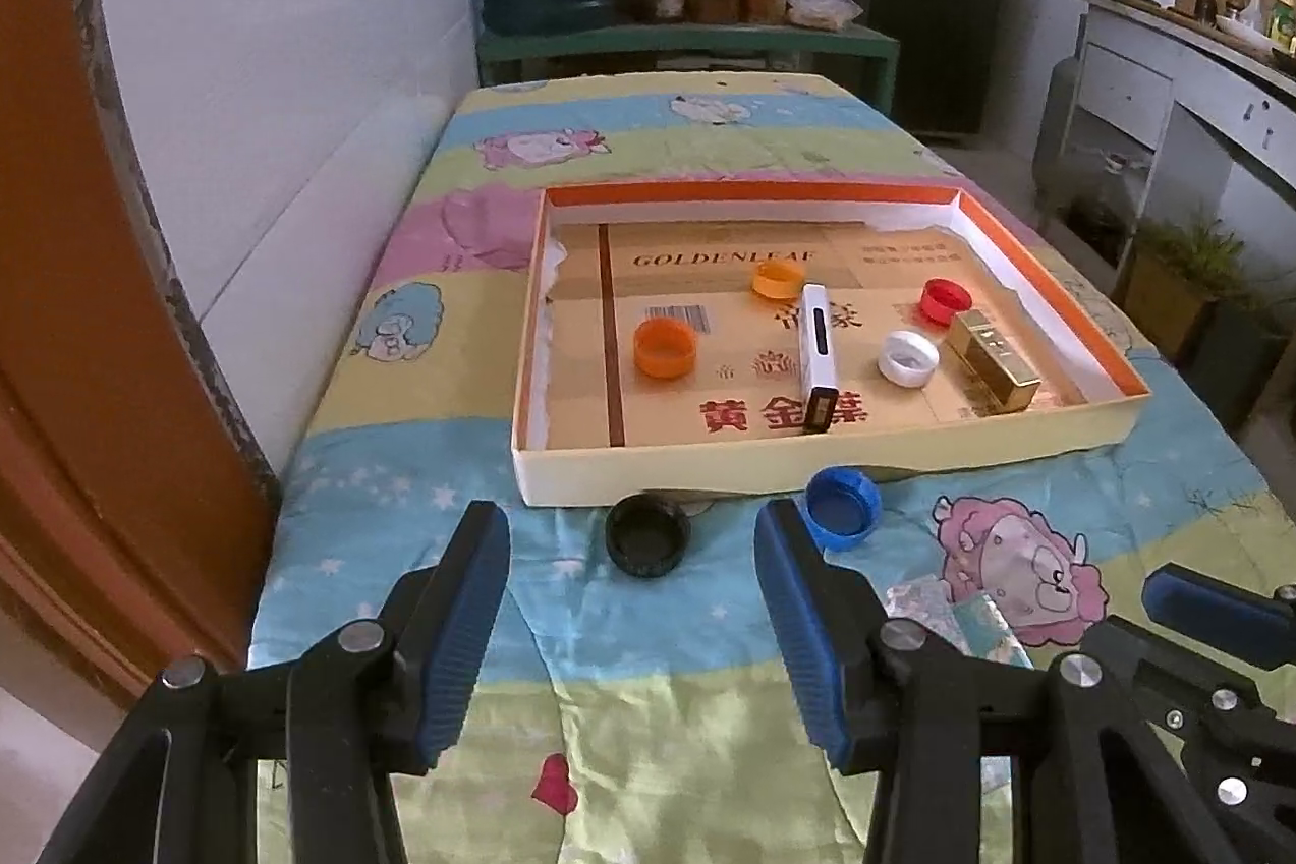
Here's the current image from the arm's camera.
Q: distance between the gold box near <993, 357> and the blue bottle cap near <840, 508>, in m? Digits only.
0.125
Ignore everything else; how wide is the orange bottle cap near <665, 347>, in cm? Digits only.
3.1
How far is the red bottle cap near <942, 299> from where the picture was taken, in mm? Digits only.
336
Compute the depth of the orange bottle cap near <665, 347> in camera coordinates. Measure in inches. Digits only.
11.9
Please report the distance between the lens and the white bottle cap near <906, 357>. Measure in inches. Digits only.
11.8
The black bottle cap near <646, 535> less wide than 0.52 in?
no
